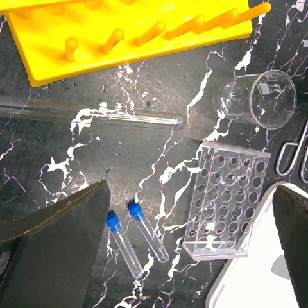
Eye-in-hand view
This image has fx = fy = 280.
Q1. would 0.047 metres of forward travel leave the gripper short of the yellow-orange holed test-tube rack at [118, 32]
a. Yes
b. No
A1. a

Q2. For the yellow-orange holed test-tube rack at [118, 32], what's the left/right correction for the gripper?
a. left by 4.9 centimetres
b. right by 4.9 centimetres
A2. a

